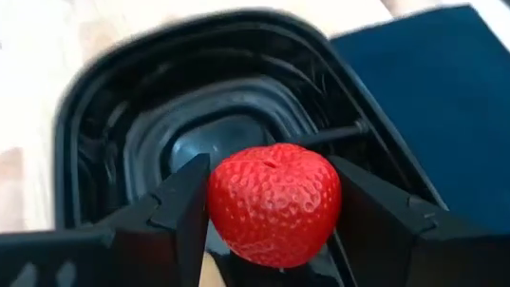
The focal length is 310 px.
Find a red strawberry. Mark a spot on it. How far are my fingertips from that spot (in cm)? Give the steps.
Where the fingertips would meet: pixel (276, 172), depth ≈ 11.0 cm
Red strawberry: pixel (273, 191), depth ≈ 7.6 cm
Forward = object depth − fingertip depth = 7.6 − 11.0 = -3.4 cm
Right of the fingertips ≈ -0.4 cm
Down from the fingertips ≈ -0.1 cm
Straight-line distance = √(forward² + right² + down²) = √((-3.4)² + (-0.4)² + (-0.1)²) = 3.4 cm
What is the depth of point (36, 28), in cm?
24.4
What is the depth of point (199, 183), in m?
0.08
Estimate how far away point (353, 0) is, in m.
0.25
